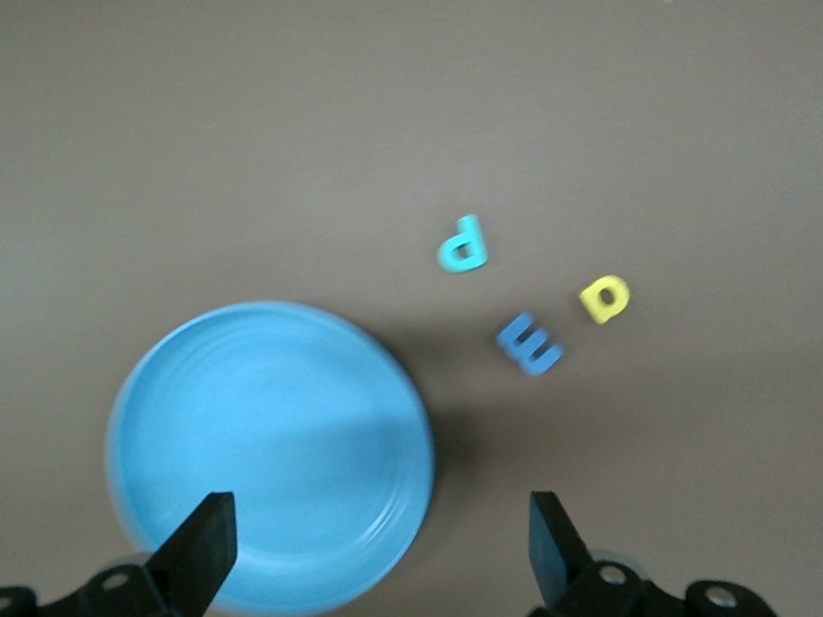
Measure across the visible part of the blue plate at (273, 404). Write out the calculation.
Real size ~ 19.9 cm
Edges: (145, 356), (402, 556)
Size in pixels = sqrt((402 - 145)**2 + (556 - 356)**2) = 326 px
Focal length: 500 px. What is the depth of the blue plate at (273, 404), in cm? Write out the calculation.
Distance from the camera = focal length * real size / size in pixels = 500 * 19.9 / 326 = 30.5 cm
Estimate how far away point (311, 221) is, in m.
0.31
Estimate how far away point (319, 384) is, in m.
0.31
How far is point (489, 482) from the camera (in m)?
0.32
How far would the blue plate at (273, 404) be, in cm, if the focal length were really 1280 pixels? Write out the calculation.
Distance from the camera = focal length * real size / size in pixels = 1280 * 19.9 / 326 = 78.1 cm
